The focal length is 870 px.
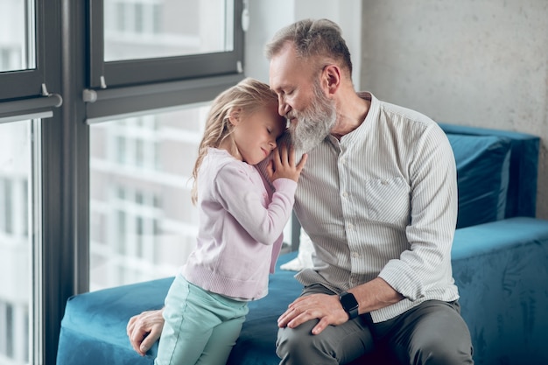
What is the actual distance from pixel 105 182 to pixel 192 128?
48 cm

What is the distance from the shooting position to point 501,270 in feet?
8.48

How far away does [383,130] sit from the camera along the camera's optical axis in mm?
2201

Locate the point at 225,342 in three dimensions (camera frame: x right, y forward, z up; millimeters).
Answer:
(-120, 2148, -396)

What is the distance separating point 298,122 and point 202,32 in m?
1.21

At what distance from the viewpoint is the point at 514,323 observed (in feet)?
8.71

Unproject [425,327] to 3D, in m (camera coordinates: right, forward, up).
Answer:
(0.35, 2.01, -0.34)

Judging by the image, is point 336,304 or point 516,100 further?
point 516,100

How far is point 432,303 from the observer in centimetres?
212

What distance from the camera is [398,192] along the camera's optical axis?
217cm

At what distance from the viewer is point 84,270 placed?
2775 mm

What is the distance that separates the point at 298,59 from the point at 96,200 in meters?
1.08

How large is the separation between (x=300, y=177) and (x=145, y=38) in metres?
1.02

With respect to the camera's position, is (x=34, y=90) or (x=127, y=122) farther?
(x=127, y=122)

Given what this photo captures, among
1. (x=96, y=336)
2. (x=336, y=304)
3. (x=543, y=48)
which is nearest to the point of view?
(x=336, y=304)

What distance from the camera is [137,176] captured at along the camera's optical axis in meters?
3.14

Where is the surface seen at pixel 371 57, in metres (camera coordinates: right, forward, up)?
(0.40, 3.54, 0.51)

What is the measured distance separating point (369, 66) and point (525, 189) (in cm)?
87

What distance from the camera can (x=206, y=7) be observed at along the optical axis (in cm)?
324

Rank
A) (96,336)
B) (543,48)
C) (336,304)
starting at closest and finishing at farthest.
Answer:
(336,304), (96,336), (543,48)

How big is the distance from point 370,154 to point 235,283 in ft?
1.55

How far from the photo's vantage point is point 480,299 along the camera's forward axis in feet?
8.18

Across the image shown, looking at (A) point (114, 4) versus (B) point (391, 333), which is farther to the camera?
(A) point (114, 4)
